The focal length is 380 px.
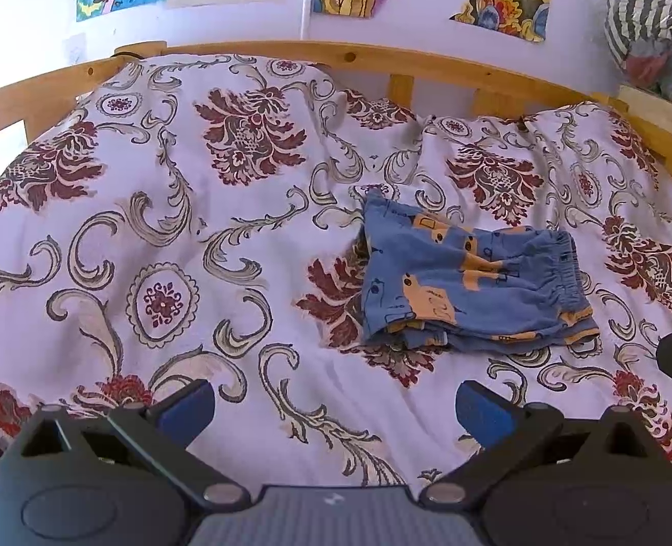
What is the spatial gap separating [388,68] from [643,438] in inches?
29.94

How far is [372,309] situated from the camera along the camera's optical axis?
0.31m

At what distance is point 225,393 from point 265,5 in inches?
29.86

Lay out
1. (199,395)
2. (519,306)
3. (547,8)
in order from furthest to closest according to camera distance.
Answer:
(547,8)
(519,306)
(199,395)

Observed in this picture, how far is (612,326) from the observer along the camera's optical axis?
1.065 ft

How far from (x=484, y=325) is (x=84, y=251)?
328mm

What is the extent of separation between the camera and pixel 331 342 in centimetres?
30.1

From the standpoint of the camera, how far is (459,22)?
0.66 m

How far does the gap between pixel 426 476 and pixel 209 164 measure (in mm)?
405

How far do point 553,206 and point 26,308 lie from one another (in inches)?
23.31

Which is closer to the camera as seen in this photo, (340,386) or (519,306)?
(340,386)

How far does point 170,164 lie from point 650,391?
0.53m

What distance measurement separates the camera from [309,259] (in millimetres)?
375

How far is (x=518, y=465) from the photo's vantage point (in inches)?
2.50

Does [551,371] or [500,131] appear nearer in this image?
[551,371]

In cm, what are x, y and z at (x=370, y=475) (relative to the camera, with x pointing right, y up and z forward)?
(2.0, -11.7, 19.7)

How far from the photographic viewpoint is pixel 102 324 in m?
0.23

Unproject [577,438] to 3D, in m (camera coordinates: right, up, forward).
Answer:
(0.059, -0.040, 0.073)

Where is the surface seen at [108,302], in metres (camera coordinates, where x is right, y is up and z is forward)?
(-0.170, -0.020, 0.247)

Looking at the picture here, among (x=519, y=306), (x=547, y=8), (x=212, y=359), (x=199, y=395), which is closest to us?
(x=199, y=395)

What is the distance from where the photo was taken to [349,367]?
27.1 cm

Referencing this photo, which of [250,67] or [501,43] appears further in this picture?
[501,43]

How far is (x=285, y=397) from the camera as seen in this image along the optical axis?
9.57 inches
